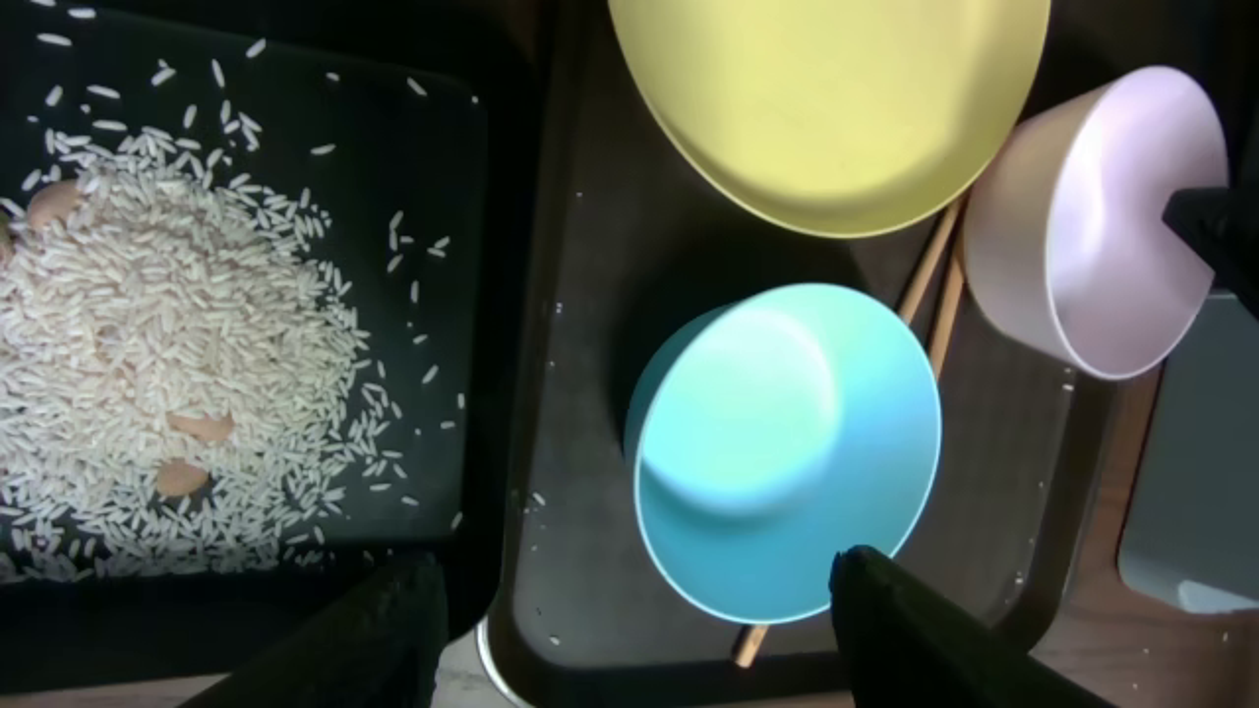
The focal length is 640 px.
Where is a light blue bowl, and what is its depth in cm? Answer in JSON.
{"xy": [783, 415], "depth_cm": 25.8}
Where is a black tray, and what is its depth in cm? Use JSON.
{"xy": [435, 160], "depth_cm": 20.6}
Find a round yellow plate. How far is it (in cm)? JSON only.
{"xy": [837, 105], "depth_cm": 24.7}
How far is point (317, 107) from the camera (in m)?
0.192
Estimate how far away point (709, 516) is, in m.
0.254
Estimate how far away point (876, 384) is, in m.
0.244
